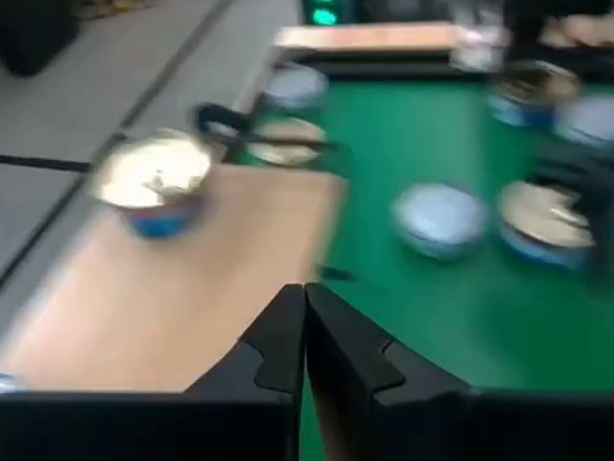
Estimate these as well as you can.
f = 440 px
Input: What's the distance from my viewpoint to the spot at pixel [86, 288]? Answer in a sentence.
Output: The range from the camera to the spot at pixel [86, 288] is 317 mm.
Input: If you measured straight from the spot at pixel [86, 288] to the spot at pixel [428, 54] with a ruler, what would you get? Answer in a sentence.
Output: The real-world distance between the spot at pixel [86, 288] and the spot at pixel [428, 54] is approximately 609 mm.
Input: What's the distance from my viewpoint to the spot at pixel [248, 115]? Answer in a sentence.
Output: The distance between the camera and the spot at pixel [248, 115] comes out to 655 mm.
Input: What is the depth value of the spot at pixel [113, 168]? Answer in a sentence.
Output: The z-distance from the camera to the spot at pixel [113, 168] is 331 mm.
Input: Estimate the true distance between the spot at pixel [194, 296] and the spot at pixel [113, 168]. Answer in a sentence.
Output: In the real scene, the spot at pixel [194, 296] and the spot at pixel [113, 168] are separated by 123 mm, point to point.
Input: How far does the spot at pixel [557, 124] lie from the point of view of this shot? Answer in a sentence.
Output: Measured from the camera, the spot at pixel [557, 124] is 566 mm away.
